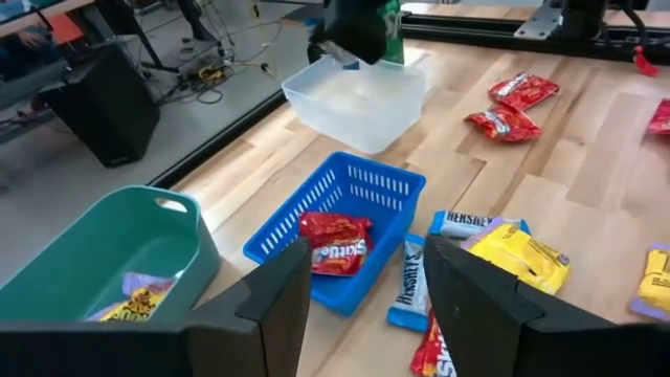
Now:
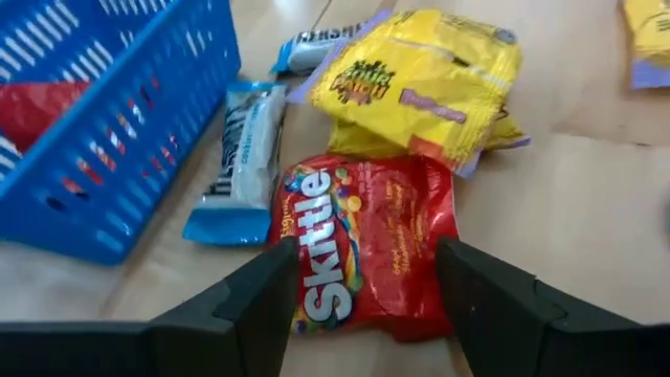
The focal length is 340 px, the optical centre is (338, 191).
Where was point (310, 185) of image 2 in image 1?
hidden
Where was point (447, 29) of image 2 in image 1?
[530, 250]
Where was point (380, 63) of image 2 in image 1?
[491, 261]
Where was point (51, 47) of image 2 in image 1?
[322, 192]
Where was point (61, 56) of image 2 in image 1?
[324, 196]
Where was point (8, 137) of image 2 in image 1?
[300, 236]
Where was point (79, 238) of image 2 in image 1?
[348, 307]
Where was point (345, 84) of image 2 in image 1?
hidden
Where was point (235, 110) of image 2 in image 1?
[412, 257]
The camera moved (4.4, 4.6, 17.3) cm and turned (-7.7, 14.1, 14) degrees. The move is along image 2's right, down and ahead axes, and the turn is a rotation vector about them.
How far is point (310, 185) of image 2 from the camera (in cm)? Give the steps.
Same point in image 1: hidden, so can't triangulate
Depth by eye ≈ 11.9 cm
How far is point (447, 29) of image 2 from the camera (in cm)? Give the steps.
Same point in image 1: (530, 250)
Lens distortion: small
Without the rotation = (530, 250) rotated by (7.7, -14.1, -14) degrees = (433, 167)
Disparity in y = 167 − 29 = 138 px
Pixels from centre = 167 − 191 = -24 px
Depth = (focal length × move down − pixels from centre × move ahead) ÷ disparity = (340 × 4.6 − (-24) × 17.3) ÷ 138 = (1564 − (-415.2)) ÷ 138 = 1979.2 ÷ 138 = 14.3 cm
